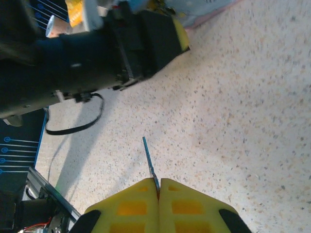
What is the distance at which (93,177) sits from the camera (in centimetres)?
35.3

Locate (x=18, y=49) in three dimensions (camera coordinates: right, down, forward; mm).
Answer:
(-89, -45, 121)

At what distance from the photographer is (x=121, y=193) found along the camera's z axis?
0.076 m

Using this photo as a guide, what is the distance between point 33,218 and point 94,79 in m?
0.407

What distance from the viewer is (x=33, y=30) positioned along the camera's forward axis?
0.418ft

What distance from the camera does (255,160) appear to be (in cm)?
16.5

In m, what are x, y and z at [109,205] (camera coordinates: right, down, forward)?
(-0.017, 0.031, 0.067)

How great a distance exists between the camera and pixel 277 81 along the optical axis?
0.165 meters

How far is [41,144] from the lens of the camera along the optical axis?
641 millimetres

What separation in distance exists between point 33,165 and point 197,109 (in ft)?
2.349

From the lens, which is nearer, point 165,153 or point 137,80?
point 137,80

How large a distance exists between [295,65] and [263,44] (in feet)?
0.121

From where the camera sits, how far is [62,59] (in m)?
0.152

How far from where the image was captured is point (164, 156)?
0.241 meters

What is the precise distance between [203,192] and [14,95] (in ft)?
0.614

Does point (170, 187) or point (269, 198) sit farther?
point (269, 198)

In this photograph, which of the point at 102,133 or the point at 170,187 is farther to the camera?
the point at 102,133
